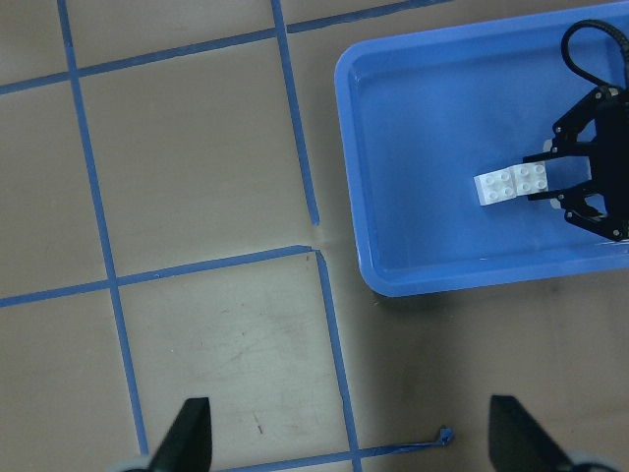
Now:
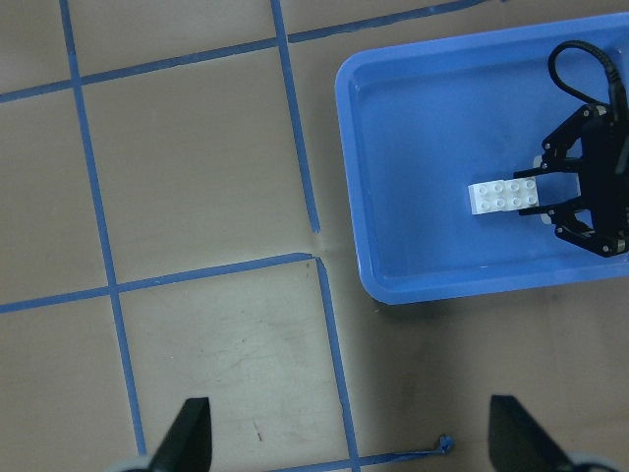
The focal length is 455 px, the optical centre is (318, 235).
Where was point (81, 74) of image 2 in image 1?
[78, 66]
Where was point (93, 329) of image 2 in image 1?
[93, 323]
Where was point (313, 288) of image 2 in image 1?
[313, 281]
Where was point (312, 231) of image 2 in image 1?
[311, 223]
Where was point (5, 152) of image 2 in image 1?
[3, 145]
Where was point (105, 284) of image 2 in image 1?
[105, 278]
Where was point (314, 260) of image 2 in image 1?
[313, 252]
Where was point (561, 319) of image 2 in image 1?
[562, 310]
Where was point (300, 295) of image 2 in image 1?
[300, 288]
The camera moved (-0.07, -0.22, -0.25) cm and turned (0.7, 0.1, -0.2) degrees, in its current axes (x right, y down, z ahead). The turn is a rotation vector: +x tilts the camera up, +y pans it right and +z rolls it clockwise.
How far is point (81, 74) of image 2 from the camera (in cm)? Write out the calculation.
In image 1: (78, 66)
Lens distortion: small
Without the rotation = (78, 66) rotated by (-0.7, -0.1, 0.2) degrees = (79, 71)
Parallax in y = 71 - 74 = -3 px, too small to triangulate
Depth by eye: about 52.4 cm
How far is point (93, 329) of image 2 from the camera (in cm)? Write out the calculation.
In image 1: (93, 323)
Lens distortion: small
Without the rotation = (93, 323) rotated by (-0.7, -0.1, 0.2) degrees = (91, 328)
Parallax in x = 91 - 93 = -2 px, too small to triangulate
Depth by eye: about 52.8 cm
